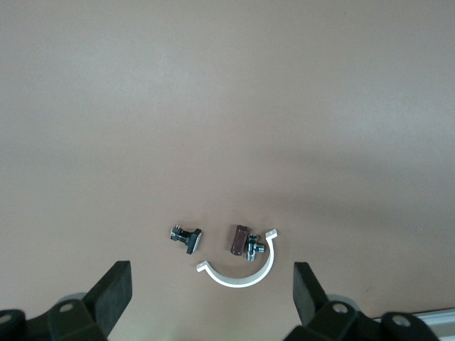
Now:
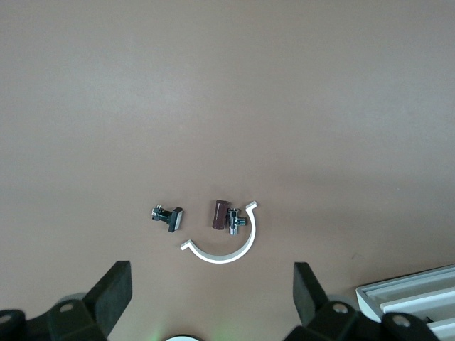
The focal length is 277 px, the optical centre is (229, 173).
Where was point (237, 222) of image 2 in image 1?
[255, 249]
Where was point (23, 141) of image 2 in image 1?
[45, 151]
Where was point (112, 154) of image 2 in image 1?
[134, 171]
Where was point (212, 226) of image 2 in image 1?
[231, 250]
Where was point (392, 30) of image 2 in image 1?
[437, 67]
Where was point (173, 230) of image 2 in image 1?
[191, 252]
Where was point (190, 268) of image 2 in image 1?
[204, 288]
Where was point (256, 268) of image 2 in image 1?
[270, 293]
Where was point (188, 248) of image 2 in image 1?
[204, 270]
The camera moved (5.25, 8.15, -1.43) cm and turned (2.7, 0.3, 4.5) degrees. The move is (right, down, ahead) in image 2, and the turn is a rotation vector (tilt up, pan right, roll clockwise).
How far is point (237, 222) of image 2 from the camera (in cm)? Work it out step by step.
Match in image 1: (255, 249)
Lens distortion: small
With the camera's turn undone = (255, 249) rotated by (-2.7, -0.3, -4.5) degrees = (260, 261)
Shift in y = 261 - 222 = 39 px
Pixels from centre = 261 - 173 = 88 px
Depth = (focal length * move down - pixels from centre * move ahead) / shift = (277 * 8.15 - 88 * (-1.43)) / 39 = (2257.55 - (-125.84)) / 39 = 2383.39 / 39 = 61.1 cm
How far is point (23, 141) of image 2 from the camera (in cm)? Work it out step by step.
Match in image 1: (45, 151)
Lens distortion: small
With the camera's turn undone = (45, 151) rotated by (-2.7, -0.3, -4.5) degrees = (43, 179)
Shift in y = 179 - 141 = 38 px
Pixels from centre = 179 - 173 = 6 px
Depth = (focal length * move down - pixels from centre * move ahead) / shift = (277 * 8.15 - 6 * (-1.43)) / 38 = (2257.55 - (-8.58)) / 38 = 2266.13 / 38 = 59.6 cm
